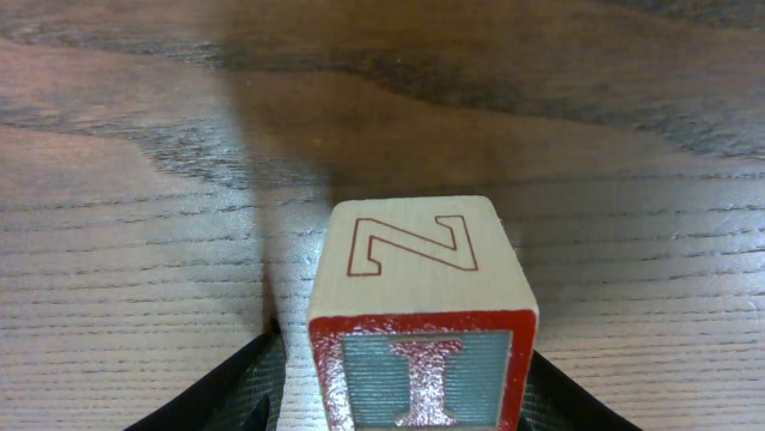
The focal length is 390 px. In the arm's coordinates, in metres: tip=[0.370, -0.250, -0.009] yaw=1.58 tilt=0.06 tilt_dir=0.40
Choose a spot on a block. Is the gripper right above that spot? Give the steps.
Block: pixel (423, 311)
Spot straight below the gripper: (382, 353)
Offset right in the image ≈ 0.005 m
Offset up in the image ≈ 0.042 m
Image right, in the arm's axes = (cos(yaw), sin(yaw)) = (cos(1.58), sin(1.58)) = (-0.009, 1.000)
Image up, in the arm's axes = (-sin(yaw), cos(yaw)) = (-1.000, -0.009)
Move = offset right * image right + offset up * image up = 0.005 * (-0.009, 1.000) + 0.042 * (-1.000, -0.009) = (-0.042, 0.005) m
Goal = tip + move = (0.370, -0.250) + (-0.042, 0.005) = (0.328, -0.245) m
Distance to move = sqrt((-0.042)^2 + 0.005^2) = 0.042 m
Lined up (within 0.02 m)? 0.042 >= 0.02, so no
